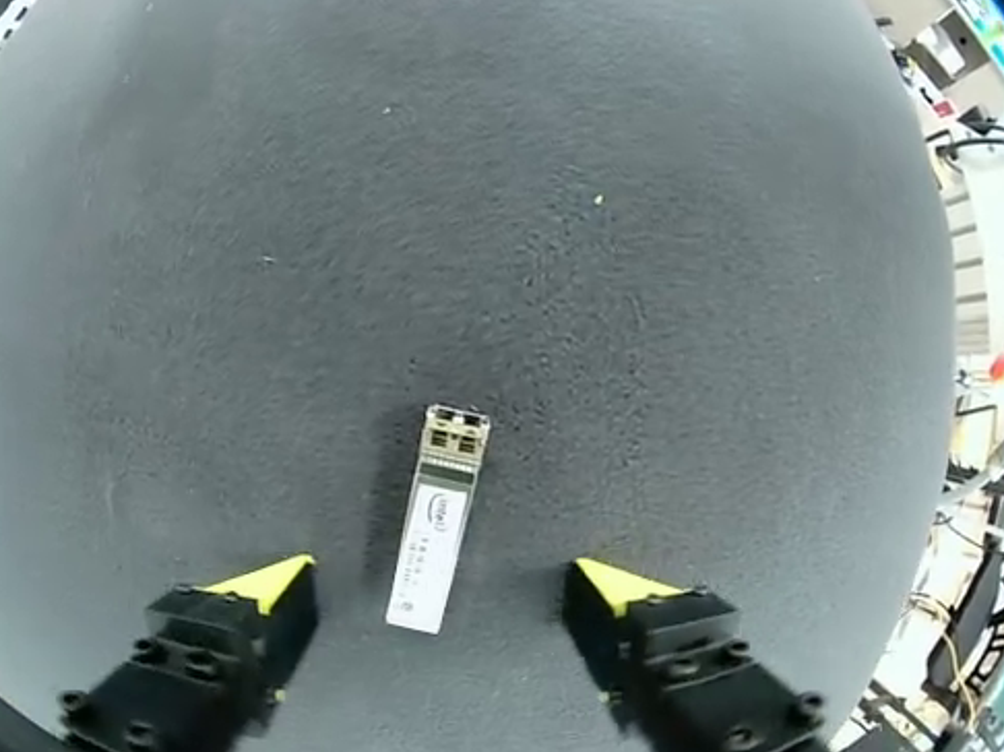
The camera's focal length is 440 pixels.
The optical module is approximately 13 mm in width.
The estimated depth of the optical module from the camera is 94 mm.
